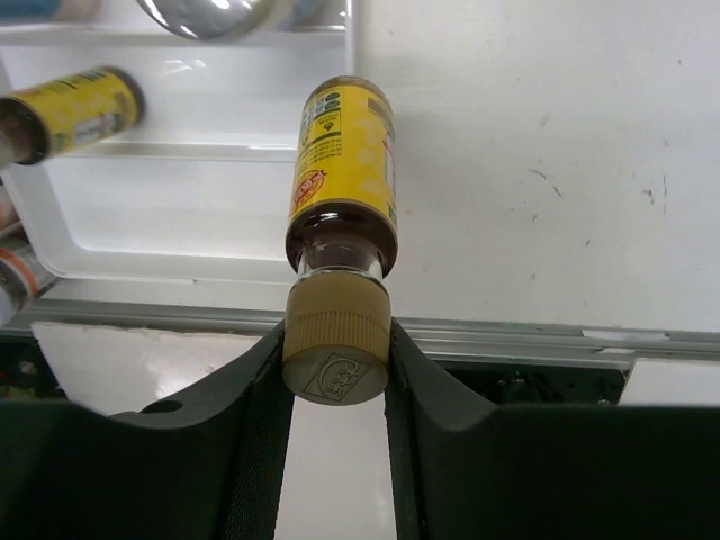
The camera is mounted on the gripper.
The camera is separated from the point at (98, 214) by 384 millimeters.
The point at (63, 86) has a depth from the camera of 264 millimeters.
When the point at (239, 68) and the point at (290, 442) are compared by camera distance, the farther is the point at (290, 442).
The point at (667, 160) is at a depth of 318 millimeters.
